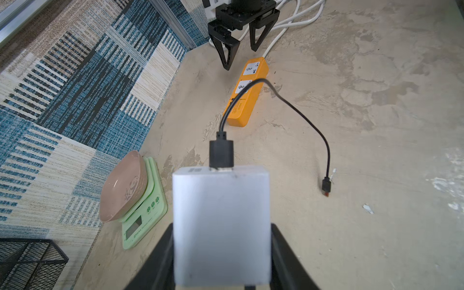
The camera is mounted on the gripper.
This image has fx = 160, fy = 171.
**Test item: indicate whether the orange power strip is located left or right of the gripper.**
right

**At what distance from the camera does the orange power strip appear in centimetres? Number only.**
36.1

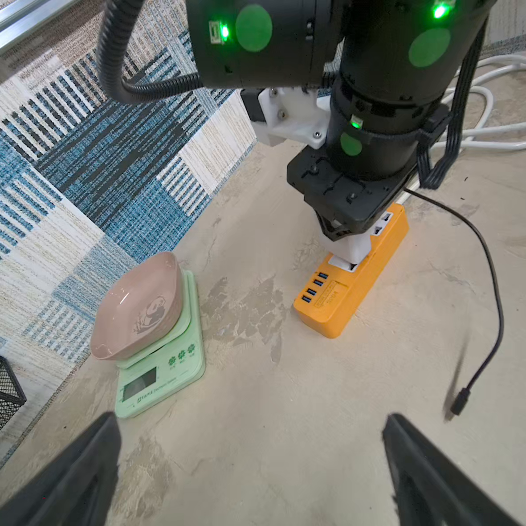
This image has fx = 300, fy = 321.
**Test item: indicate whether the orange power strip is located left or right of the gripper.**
right

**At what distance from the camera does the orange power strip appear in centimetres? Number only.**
30.2

